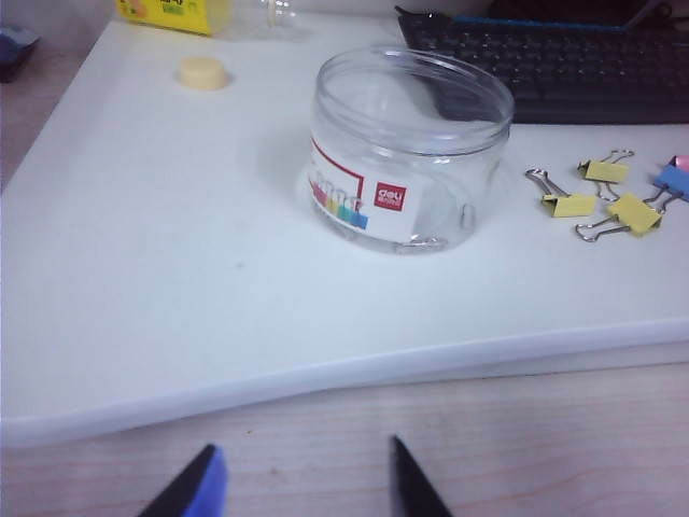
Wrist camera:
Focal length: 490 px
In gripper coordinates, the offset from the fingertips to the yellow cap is 10.4 centimeters left, 2.6 centimeters up and 31.0 centimeters forward.
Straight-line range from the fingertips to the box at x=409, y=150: 14.8 centimeters.
